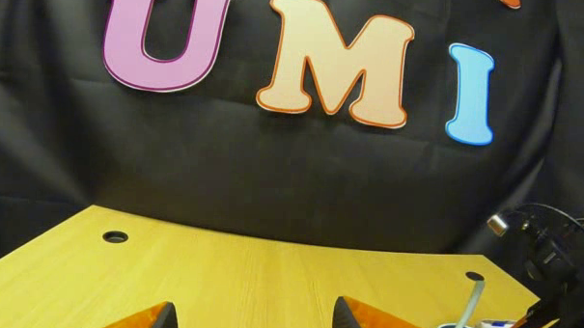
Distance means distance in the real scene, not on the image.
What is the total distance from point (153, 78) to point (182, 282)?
0.46m

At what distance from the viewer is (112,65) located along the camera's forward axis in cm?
55.8

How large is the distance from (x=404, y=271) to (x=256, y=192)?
406 millimetres

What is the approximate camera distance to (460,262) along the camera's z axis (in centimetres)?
71.9

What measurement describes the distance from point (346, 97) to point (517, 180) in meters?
0.59

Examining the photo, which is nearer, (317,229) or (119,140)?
(119,140)

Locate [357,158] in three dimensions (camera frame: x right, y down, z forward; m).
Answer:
(0.150, -0.014, 0.692)

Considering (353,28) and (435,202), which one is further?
(435,202)

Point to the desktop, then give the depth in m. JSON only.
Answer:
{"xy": [221, 281], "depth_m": 0.494}

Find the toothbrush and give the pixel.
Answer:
(469,308)

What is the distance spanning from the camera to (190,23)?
1.849 ft

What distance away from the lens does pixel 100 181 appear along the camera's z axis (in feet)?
2.09

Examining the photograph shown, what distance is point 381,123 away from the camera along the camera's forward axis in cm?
68.0

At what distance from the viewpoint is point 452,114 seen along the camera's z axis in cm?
69.0

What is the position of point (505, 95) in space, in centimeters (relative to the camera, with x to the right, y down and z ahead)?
(59.5, -21.4, 68.7)

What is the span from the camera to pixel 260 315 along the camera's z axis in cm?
41.8

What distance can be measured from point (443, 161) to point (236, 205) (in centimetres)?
52.3

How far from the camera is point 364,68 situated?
650mm
